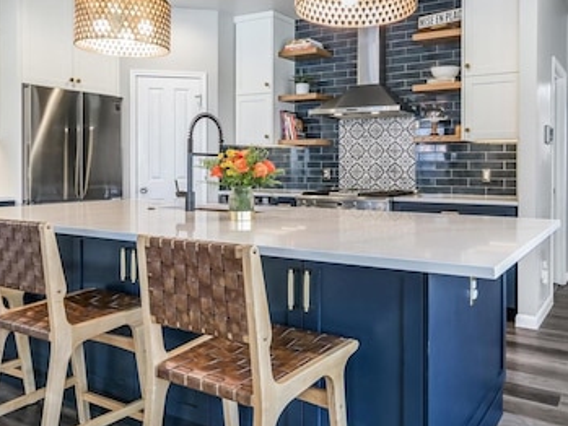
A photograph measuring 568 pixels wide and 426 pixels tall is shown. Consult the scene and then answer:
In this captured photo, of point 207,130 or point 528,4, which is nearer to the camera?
point 528,4

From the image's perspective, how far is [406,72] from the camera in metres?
4.80

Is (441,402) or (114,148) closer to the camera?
(441,402)

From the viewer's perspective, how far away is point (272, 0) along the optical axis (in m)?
4.86

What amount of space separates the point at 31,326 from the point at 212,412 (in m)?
0.72

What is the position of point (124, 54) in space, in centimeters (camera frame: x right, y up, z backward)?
(-90, 90, -308)

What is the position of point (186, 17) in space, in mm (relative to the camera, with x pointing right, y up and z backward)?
(-938, 1899, -5205)

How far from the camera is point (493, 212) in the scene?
3.89 meters

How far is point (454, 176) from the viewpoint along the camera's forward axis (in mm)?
4684

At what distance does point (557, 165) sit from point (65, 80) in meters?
4.34

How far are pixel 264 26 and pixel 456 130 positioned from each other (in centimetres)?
213

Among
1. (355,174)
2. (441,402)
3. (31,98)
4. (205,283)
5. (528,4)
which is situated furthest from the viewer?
(355,174)

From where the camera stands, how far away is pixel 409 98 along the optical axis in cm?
480

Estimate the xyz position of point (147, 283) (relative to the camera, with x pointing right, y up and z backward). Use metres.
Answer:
(-0.37, -0.19, -1.55)

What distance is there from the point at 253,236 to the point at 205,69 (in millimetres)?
3725

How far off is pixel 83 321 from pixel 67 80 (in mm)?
3283

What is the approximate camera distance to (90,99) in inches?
189

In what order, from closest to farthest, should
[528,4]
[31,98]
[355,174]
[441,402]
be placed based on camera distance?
[441,402] → [528,4] → [31,98] → [355,174]

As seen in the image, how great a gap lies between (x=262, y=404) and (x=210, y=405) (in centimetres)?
85

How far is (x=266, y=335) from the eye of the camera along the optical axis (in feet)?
4.49

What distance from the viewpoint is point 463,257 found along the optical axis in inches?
54.7

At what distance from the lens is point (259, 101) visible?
526cm

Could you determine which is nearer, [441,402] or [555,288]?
[441,402]
